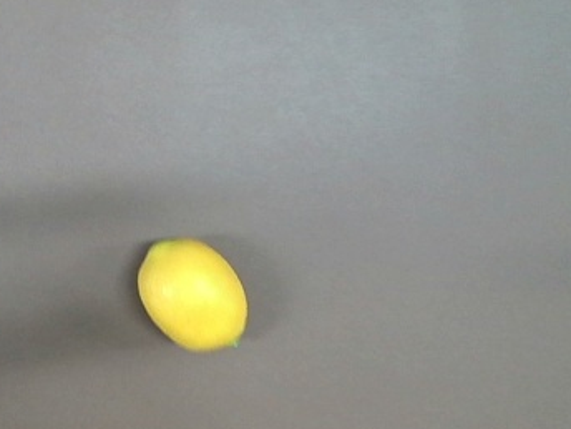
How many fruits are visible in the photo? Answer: One fruit.
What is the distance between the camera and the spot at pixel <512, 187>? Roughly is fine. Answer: 0.48 m
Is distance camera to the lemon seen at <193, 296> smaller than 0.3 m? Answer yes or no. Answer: no
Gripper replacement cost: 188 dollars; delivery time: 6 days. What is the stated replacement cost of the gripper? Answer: The stated replacement cost of the gripper is 188 dollars.
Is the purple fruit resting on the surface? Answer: The fruit is yellow, not purple.
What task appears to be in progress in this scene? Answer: No definite task is evident, although the camera may be positioned to pick up the single item on the grey surface.
